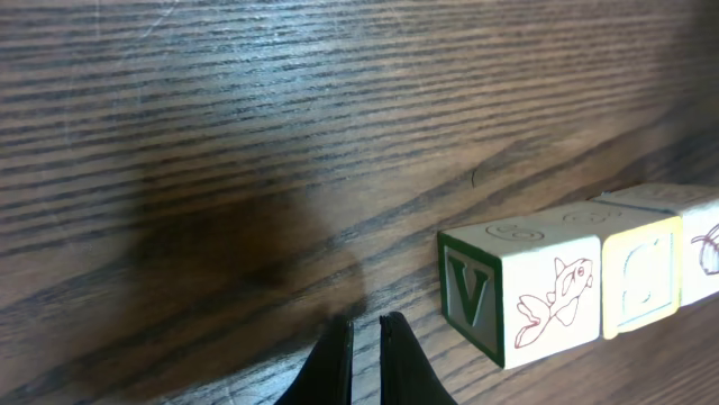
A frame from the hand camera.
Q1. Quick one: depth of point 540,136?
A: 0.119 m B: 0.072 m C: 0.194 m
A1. A

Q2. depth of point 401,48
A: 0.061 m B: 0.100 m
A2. B

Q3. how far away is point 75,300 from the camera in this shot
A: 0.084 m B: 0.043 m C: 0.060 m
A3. A

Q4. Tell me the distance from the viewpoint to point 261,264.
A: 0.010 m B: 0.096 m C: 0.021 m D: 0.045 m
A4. B

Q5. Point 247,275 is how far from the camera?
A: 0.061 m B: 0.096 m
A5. B

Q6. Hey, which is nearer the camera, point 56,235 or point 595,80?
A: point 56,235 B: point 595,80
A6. A

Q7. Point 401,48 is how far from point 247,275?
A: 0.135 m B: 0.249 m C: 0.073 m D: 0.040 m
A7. C

